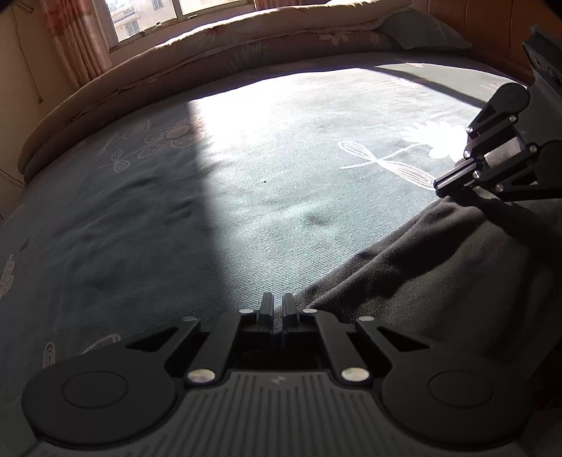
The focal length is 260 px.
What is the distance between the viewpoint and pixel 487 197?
198mm

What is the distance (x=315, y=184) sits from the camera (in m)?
0.269

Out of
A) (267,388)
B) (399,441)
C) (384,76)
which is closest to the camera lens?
(399,441)

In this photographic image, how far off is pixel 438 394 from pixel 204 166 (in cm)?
35.2

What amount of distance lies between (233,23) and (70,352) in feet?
3.266

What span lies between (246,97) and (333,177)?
14.91 inches

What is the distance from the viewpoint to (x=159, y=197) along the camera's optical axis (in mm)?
312

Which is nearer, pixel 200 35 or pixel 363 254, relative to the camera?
pixel 363 254

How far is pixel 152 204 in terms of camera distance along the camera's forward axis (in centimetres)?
30.2

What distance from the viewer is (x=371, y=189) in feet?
0.818

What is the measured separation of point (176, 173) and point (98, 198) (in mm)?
154

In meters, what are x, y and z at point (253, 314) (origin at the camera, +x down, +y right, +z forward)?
(0.032, -0.010, 0.107)

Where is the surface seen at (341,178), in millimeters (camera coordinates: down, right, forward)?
(-63, 67, 267)

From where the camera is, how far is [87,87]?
0.670 m

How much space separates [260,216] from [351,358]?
195 mm

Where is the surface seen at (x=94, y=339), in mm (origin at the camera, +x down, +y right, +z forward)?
(93, -169, 184)

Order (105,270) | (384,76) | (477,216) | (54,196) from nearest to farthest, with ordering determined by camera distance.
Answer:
(477,216) → (105,270) → (54,196) → (384,76)

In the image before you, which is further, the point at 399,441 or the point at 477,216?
the point at 477,216

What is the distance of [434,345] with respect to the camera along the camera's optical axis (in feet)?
0.218

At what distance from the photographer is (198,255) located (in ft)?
0.756

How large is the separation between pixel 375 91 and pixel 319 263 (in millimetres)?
438

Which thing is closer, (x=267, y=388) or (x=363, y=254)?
(x=267, y=388)

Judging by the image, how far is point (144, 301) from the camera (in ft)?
0.676
